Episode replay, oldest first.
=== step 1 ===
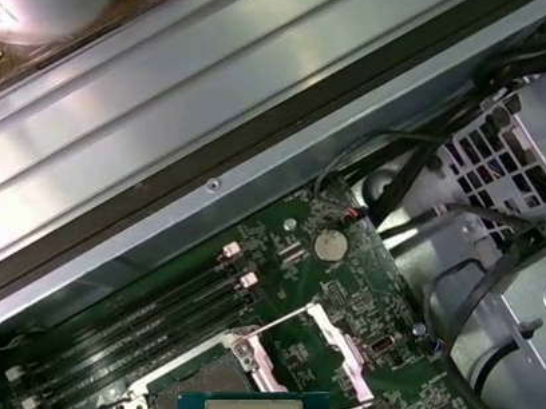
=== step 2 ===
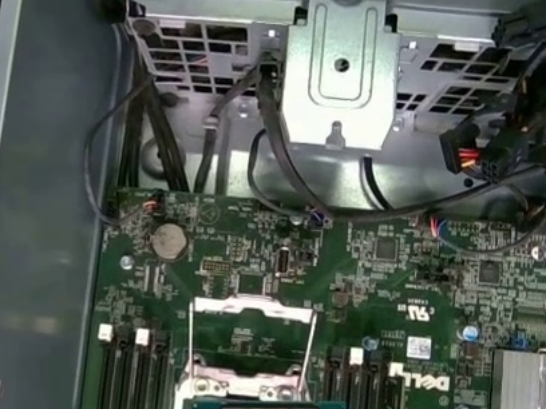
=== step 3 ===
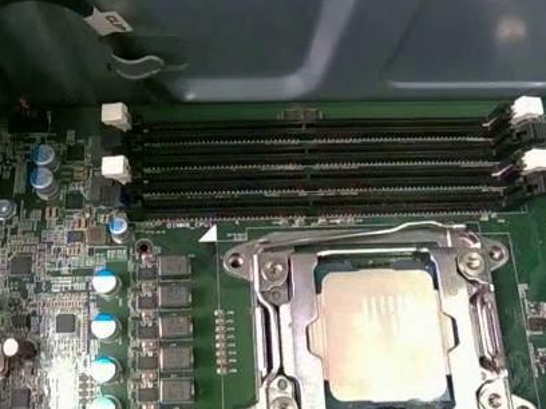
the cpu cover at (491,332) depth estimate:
18.2 cm.
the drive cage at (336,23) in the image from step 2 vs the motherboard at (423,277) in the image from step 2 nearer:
The drive cage.
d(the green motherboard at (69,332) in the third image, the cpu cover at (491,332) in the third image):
14.2 cm.
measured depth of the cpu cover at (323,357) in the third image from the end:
31.8 cm.
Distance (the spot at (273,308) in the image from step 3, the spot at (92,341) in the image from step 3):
6.2 cm.
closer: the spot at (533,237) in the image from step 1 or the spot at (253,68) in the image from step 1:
The spot at (533,237) in the image from step 1.
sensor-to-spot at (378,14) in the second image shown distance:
24.2 cm.
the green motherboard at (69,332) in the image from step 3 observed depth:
16.9 cm.
